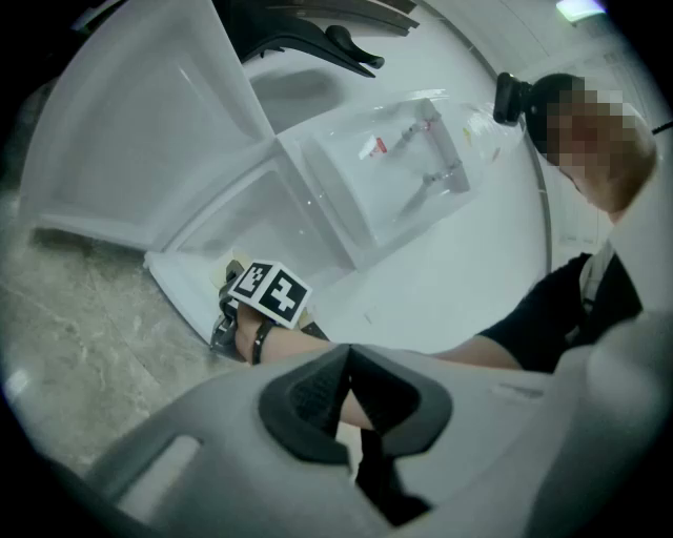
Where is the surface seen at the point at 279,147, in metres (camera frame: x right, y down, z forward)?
(-0.108, -0.207, 0.222)

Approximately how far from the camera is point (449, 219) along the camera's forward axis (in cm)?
78.6

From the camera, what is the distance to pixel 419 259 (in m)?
0.797

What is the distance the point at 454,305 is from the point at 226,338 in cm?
118.4

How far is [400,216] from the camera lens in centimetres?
29.8

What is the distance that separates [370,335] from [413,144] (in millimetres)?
865

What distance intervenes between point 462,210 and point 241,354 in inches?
45.86

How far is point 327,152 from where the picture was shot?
20.3 centimetres

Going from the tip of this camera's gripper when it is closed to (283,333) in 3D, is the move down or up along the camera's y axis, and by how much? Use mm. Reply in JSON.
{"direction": "down", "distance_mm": 29}

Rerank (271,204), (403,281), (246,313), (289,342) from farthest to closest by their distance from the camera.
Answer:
(403,281) > (271,204) > (246,313) > (289,342)

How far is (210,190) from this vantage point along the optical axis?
216mm

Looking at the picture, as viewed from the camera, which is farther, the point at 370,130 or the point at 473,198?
the point at 473,198

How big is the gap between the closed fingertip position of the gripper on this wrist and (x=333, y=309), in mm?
686

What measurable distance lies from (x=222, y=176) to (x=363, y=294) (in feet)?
2.348

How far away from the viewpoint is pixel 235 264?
24.2 cm

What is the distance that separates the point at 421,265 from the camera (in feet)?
2.648

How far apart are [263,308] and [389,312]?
0.773 m

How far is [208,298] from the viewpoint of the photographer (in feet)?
0.967

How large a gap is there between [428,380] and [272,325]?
18.7 cm

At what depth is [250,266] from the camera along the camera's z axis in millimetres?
216

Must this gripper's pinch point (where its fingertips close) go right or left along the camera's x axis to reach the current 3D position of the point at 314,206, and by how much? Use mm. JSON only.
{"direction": "left", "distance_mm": 57}

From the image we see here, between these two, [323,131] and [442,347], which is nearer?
[323,131]

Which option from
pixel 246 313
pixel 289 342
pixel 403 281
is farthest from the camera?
pixel 403 281

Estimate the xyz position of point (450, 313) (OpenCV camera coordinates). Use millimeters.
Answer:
(729, 309, 926)

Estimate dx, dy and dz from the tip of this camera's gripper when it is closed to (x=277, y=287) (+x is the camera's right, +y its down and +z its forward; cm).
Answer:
(-9.0, -2.9, 7.9)

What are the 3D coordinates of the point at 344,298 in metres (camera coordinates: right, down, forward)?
(0.011, 0.154, 0.773)

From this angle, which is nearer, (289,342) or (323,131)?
(289,342)
